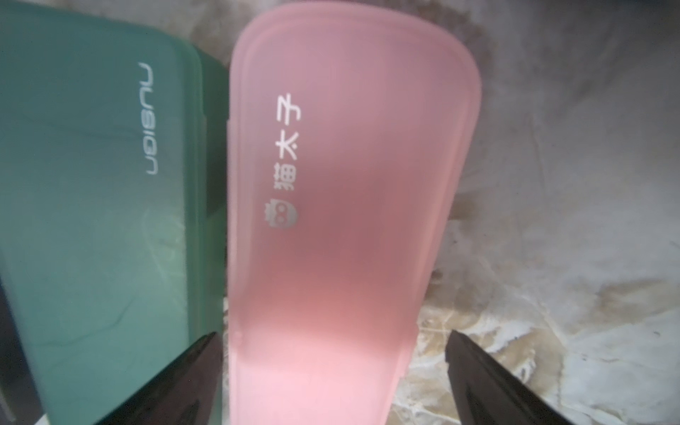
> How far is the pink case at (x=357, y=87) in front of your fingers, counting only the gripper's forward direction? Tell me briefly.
That'd be 1.2 centimetres.
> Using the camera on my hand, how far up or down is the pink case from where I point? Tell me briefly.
Roughly 8.7 centimetres up.
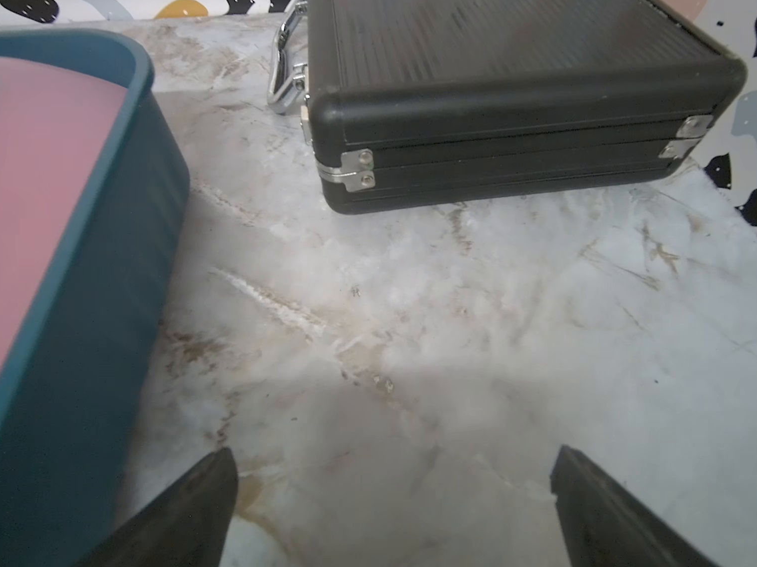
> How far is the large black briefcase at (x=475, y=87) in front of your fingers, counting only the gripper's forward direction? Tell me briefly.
That'd be 10.1 centimetres.
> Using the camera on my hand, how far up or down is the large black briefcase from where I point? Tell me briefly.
Roughly 9.1 centimetres up.
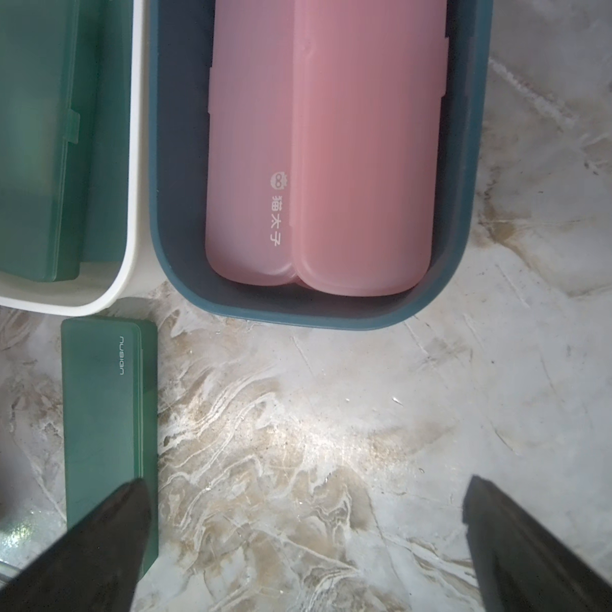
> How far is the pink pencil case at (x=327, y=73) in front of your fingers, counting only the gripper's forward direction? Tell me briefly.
That'd be 13.5 centimetres.
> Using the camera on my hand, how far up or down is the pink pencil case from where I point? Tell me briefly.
Roughly 10.7 centimetres up.
